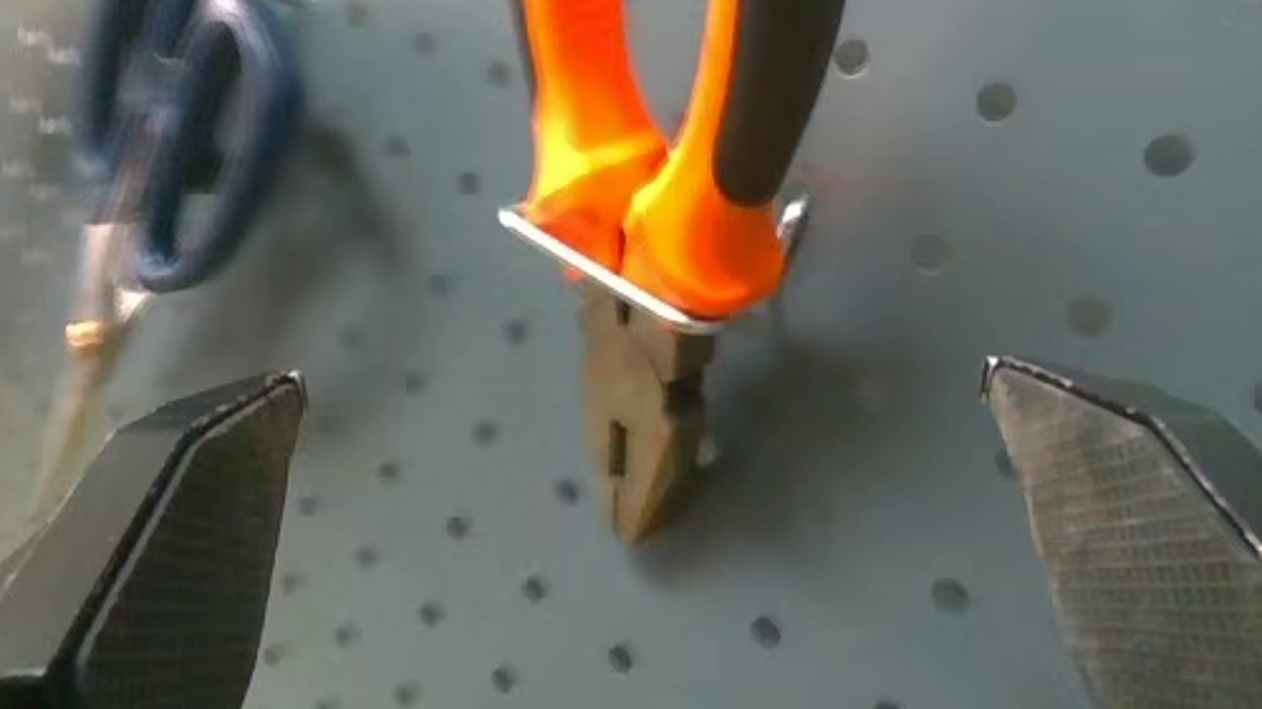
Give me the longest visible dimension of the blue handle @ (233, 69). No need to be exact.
7 cm

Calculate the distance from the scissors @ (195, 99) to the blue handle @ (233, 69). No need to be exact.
1 cm

